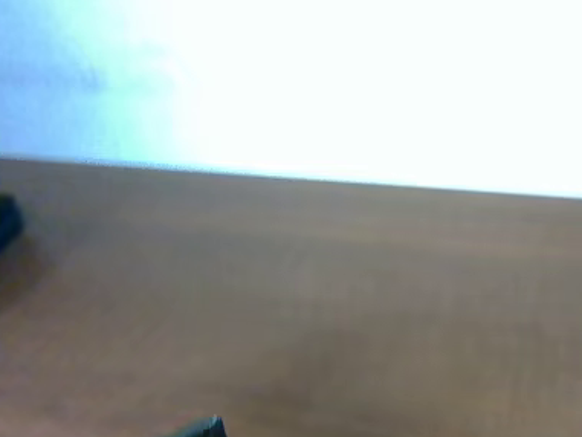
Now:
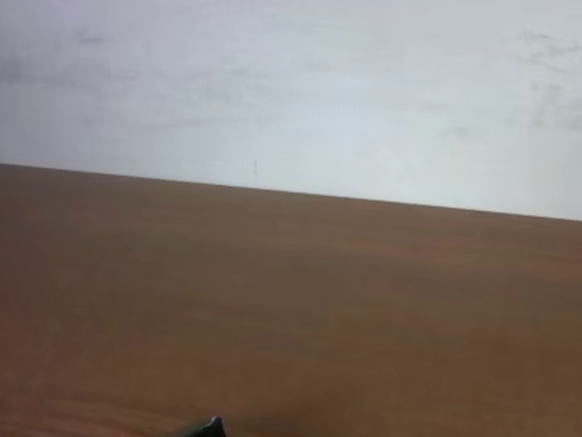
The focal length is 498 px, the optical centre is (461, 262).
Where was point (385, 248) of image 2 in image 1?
[431, 238]
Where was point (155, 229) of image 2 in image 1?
[229, 228]
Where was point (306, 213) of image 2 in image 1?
[357, 204]
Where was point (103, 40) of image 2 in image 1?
[164, 52]
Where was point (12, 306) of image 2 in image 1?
[132, 308]
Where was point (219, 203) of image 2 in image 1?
[279, 197]
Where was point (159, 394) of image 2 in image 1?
[262, 387]
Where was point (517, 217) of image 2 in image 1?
[550, 199]
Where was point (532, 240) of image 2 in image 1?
[564, 224]
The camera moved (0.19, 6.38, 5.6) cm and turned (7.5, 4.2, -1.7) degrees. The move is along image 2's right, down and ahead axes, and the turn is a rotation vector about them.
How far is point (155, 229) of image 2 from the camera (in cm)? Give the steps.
Same point in image 1: (229, 228)
Lens distortion: small
Without the rotation = (229, 228) rotated by (-7.5, -4.2, 1.7) degrees = (183, 286)
Shift in y = 286 − 229 = 57 px
Pixels from centre = 286 − 262 = 24 px
Depth = (focal length × move down − pixels from centre × move ahead) ÷ shift = (498 × 6.38 − 24 × 5.6) ÷ 57 = (3177.24 − 134.4) ÷ 57 = 3042.84 ÷ 57 = 53.4 cm
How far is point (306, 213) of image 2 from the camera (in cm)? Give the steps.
Same point in image 1: (357, 204)
Lens distortion: small
Without the rotation = (357, 204) rotated by (-7.5, -4.2, 1.7) degrees = (320, 265)
Shift in y = 265 − 213 = 52 px
Pixels from centre = 265 − 262 = 3 px
Depth = (focal length × move down − pixels from centre × move ahead) ÷ shift = (498 × 6.38 − 3 × 5.6) ÷ 52 = (3177.24 − 16.8) ÷ 52 = 3160.44 ÷ 52 = 60.8 cm
